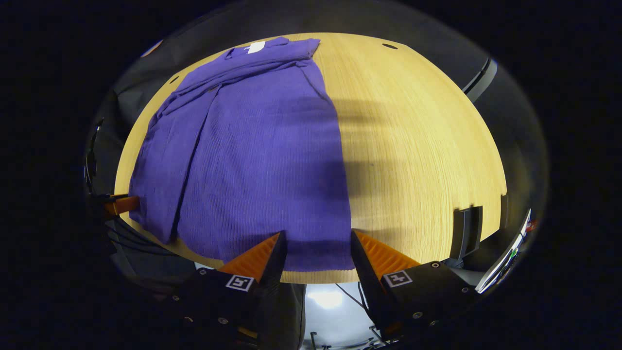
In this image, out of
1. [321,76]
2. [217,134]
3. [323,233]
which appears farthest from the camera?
[321,76]

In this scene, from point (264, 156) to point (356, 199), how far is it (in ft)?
0.319

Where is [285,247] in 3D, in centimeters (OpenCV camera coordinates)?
(-2.3, 6.5, 12.0)

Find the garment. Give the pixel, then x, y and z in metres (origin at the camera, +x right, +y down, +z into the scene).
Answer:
(263,146), at (-0.049, -0.039, 0.148)

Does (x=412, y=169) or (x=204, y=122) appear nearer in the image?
(x=412, y=169)

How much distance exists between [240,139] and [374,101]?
0.175m

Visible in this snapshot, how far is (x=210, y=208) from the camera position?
0.431 feet

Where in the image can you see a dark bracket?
(466, 233)

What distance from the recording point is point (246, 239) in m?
0.124

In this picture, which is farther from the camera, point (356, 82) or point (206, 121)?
point (356, 82)

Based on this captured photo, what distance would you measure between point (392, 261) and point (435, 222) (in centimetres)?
8.7

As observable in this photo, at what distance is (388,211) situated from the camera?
0.130m

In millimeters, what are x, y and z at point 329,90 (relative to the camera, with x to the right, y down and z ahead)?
(24, -136, 177)

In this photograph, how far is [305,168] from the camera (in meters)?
0.140

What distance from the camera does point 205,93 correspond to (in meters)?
0.184

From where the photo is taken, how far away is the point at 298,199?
133mm

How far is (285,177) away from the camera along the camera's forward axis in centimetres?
13.8

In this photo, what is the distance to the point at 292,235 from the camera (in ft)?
0.414

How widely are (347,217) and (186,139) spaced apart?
9.07 inches
